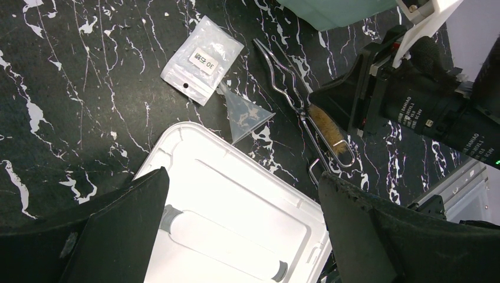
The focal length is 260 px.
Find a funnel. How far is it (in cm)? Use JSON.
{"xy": [249, 116], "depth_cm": 32.8}
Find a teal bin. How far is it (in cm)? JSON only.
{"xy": [328, 14], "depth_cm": 32.4}
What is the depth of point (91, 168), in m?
0.258
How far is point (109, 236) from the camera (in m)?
0.086
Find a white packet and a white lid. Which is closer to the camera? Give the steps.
White packet: pixel (197, 68), depth ≈ 29.1 cm
White lid: pixel (243, 234), depth ≈ 33.0 cm
Depths: 29.1 < 33.0
Closer to the camera: white packet
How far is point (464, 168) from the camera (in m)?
0.573
